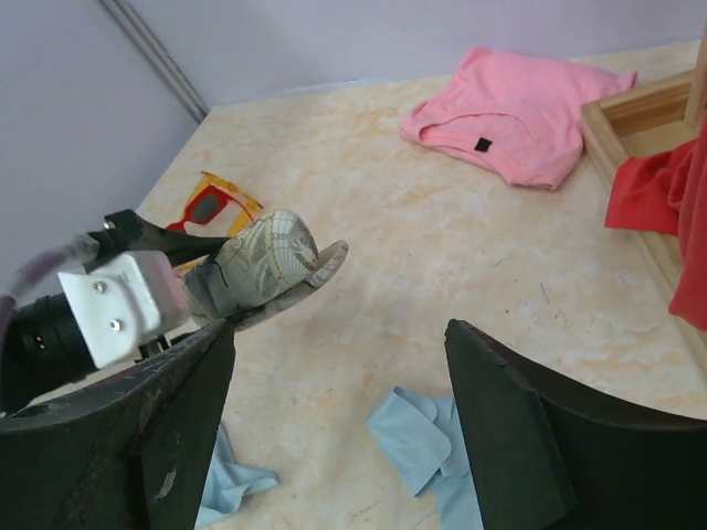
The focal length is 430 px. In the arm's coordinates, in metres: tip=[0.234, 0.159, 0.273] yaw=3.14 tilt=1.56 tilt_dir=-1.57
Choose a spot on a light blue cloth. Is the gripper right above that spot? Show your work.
Light blue cloth: pixel (415, 427)
Going straight down, the gripper lands at: (473, 490)
Offset right in the picture ≈ -0.036 m
Offset up in the picture ≈ 0.048 m
Picture right, in the arm's axes = (cos(yaw), sin(yaw)) = (cos(3.14), sin(3.14)) = (-1.000, 0.002)
Picture up, in the arm's axes = (-sin(yaw), cos(yaw)) = (-0.002, -1.000)
Move = offset right * picture right + offset up * picture up = -0.036 * (-1.000, 0.002) + 0.048 * (-0.002, -1.000) = (0.036, -0.048) m
Target = tip + move = (0.234, 0.159) + (0.036, -0.048) = (0.270, 0.111) m
Distance to move = sqrt(0.036^2 + (-0.048)^2) = 0.060 m
Lined up (within 0.02 m)? 0.060 >= 0.02, so no
